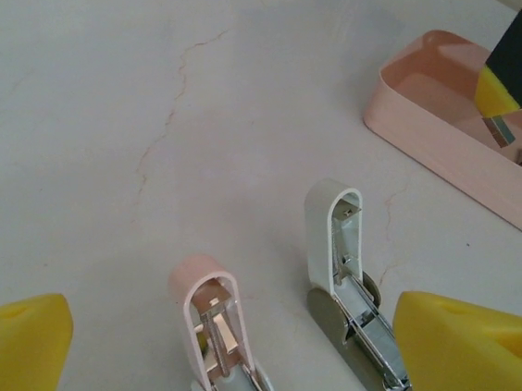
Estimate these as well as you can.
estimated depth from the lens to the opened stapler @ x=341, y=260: 17.8 centimetres.
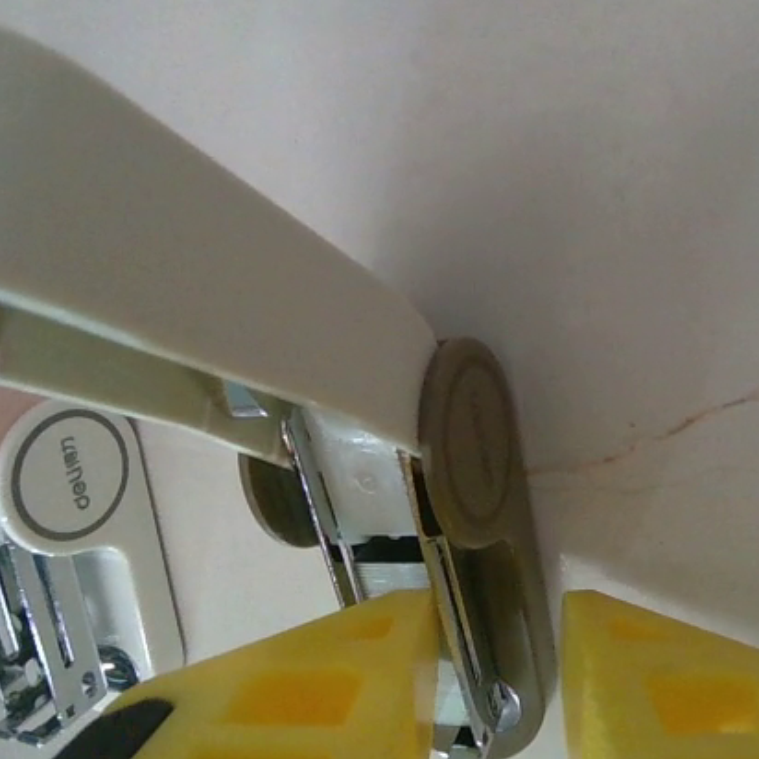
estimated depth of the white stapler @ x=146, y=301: 4.5 centimetres.
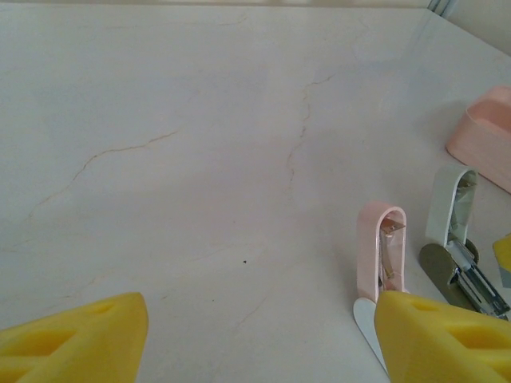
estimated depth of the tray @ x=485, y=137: 28.7 centimetres.
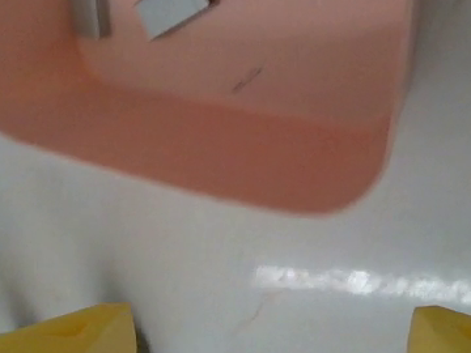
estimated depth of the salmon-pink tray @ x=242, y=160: 13.6 centimetres.
